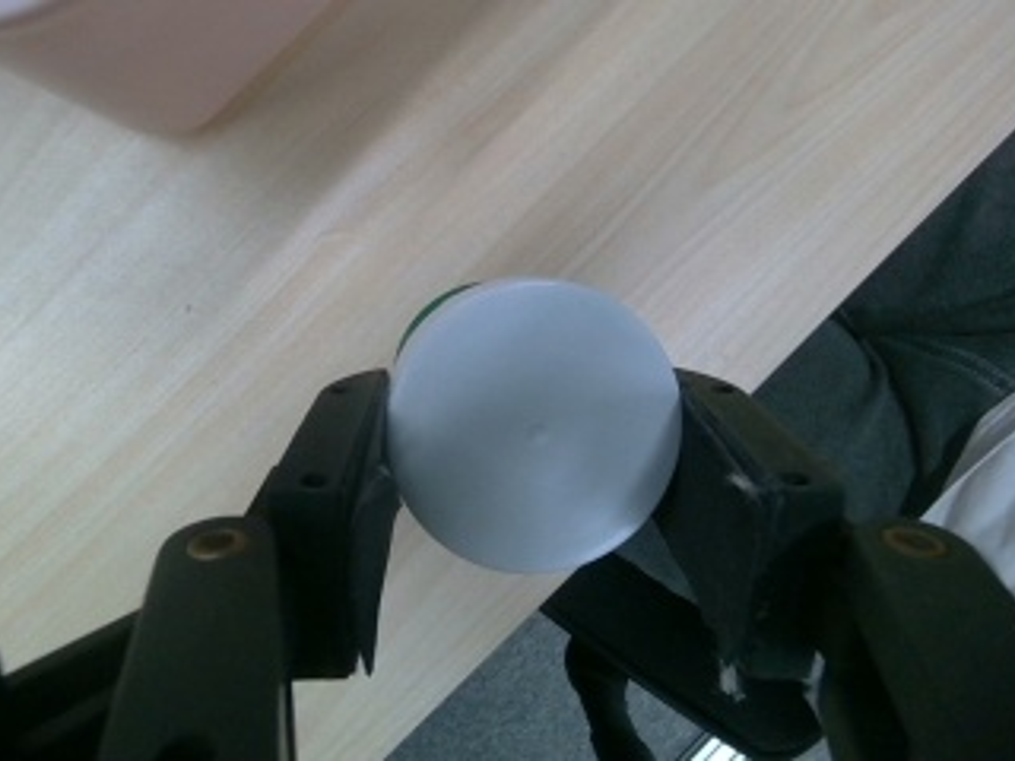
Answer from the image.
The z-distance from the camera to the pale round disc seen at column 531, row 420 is 9.1 centimeters.
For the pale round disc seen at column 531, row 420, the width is 3.9 centimeters.
